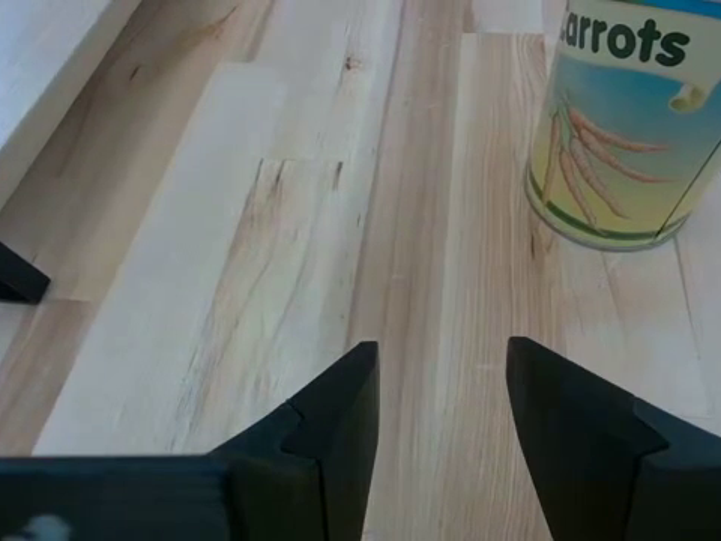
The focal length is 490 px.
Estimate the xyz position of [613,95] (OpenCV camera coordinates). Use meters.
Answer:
(0.073, -0.050, 0.134)

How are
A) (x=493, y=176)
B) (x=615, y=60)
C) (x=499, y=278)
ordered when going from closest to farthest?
(x=615, y=60)
(x=499, y=278)
(x=493, y=176)

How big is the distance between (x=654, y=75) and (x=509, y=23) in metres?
0.164

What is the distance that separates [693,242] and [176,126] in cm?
23.8

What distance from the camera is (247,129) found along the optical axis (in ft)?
0.791

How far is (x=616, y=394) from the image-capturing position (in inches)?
2.87

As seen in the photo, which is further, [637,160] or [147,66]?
[147,66]

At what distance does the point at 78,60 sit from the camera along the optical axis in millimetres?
213

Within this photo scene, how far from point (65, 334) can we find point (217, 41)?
184 millimetres

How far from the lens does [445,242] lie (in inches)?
7.56

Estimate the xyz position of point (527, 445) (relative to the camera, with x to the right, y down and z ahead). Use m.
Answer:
(0.032, 0.033, 0.090)

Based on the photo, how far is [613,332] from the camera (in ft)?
0.537

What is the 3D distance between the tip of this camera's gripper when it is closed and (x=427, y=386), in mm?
58

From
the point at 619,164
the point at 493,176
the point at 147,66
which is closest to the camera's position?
the point at 619,164

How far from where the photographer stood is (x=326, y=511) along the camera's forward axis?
0.198ft

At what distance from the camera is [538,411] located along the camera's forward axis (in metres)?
0.084

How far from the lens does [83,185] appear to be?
0.234m

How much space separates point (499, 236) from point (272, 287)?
0.300 feet

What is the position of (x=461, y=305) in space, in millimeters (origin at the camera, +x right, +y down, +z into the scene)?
(37, 13, 177)

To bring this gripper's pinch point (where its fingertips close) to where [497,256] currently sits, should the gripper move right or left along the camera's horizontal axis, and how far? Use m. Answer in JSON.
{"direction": "right", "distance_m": 0.035}

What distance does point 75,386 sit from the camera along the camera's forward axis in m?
0.179

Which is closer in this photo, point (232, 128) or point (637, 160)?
point (637, 160)

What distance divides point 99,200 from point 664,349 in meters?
0.239

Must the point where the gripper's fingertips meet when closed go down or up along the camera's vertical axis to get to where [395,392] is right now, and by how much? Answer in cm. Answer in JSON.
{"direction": "down", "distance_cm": 2.1}

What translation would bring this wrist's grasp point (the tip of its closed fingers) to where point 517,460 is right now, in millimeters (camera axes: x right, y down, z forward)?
(30, 39, 38)

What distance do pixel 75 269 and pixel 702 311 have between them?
0.797 ft

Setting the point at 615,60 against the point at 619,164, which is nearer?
the point at 615,60
